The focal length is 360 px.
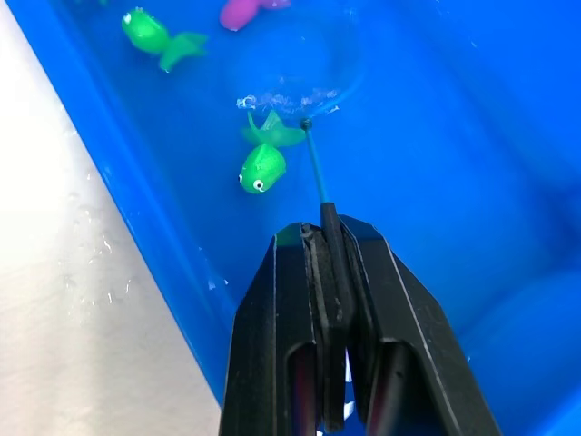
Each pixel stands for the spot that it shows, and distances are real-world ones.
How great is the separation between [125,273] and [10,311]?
52 mm

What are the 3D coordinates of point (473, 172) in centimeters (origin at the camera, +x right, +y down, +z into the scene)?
(8.6, -2.0, 16.6)

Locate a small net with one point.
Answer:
(316,173)

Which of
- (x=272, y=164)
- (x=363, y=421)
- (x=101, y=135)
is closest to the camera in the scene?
(x=363, y=421)

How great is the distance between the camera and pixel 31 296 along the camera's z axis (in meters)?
0.161

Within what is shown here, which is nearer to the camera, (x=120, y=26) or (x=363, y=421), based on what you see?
(x=363, y=421)

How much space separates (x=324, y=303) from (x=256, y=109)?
0.116 m

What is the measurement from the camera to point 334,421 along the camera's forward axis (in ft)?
0.216

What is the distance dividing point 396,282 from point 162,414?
0.445 ft

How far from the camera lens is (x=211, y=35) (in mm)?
171

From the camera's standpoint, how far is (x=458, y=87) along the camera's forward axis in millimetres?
179

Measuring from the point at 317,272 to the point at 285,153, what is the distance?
0.308 ft

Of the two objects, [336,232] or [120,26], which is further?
[120,26]

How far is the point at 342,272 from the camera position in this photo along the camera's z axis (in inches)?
2.72

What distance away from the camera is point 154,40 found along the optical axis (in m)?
0.157

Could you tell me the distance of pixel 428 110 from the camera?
172 mm

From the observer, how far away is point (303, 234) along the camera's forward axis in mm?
78

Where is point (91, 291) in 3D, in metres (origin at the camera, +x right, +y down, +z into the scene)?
(-0.093, 0.035, 0.164)
